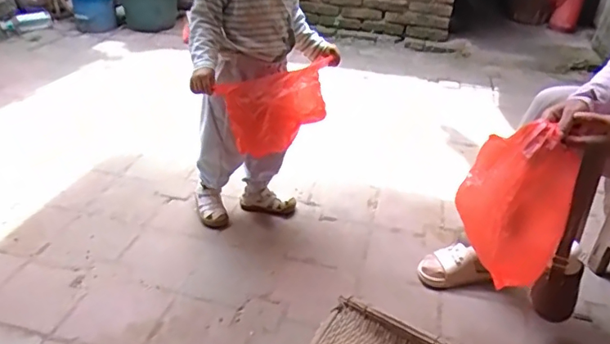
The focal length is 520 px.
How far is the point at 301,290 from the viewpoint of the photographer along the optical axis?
50.53 inches

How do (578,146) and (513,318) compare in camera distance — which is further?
(513,318)

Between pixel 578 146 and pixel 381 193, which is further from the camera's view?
pixel 381 193

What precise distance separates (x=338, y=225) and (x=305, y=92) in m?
0.434

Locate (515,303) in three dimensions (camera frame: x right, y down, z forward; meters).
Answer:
(0.515, 0.321, 1.263)

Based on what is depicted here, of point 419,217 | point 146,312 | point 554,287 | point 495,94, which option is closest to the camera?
point 554,287

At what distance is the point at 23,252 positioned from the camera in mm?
1366

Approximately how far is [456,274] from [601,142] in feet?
1.743

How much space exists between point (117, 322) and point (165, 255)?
0.789 feet

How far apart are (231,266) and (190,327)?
8.58 inches

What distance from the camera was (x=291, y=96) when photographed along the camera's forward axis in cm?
131.4

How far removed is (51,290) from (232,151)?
0.562 metres

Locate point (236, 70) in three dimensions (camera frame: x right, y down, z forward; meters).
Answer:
(-0.169, -0.249, 1.274)

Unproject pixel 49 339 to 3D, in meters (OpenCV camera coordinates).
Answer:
(-0.553, 0.362, 1.116)

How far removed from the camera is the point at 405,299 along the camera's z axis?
1297 mm

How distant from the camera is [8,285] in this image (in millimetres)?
1243

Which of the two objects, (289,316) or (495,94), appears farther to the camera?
(495,94)

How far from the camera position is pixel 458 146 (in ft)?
6.975

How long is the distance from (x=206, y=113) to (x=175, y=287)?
45.9cm

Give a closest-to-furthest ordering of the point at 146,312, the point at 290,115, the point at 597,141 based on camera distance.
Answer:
the point at 597,141 < the point at 146,312 < the point at 290,115

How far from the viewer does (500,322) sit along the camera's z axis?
48.16 inches

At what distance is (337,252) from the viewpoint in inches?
56.28

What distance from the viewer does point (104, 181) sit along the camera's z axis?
5.370ft
